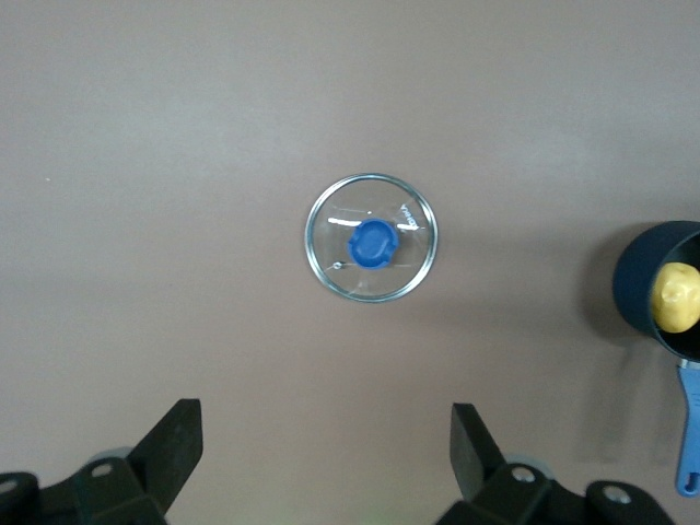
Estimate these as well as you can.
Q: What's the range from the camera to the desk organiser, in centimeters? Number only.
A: No desk organiser in this image
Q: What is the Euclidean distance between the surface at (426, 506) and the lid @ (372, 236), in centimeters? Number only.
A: 43.3
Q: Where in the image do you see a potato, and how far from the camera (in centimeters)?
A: (675, 296), 51.1 centimeters
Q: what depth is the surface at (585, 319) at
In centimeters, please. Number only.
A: 58.4
